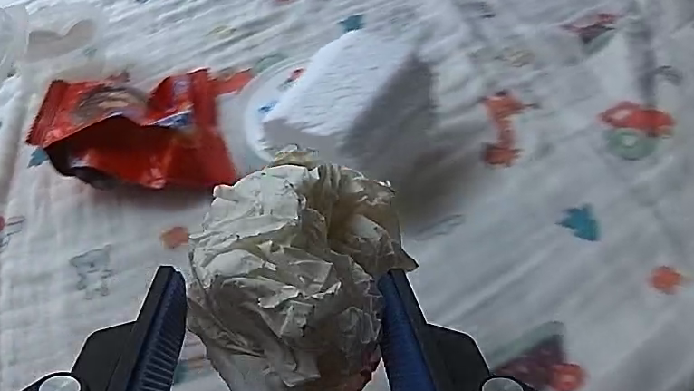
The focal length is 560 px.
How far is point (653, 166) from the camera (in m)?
0.210
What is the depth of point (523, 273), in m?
0.194
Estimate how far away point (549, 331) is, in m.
0.176
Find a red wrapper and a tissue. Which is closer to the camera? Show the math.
Red wrapper: pixel (101, 131), depth: about 25.5 cm
Tissue: pixel (293, 249), depth: about 10.2 cm
Depths: 10.2 < 25.5
Closer: tissue
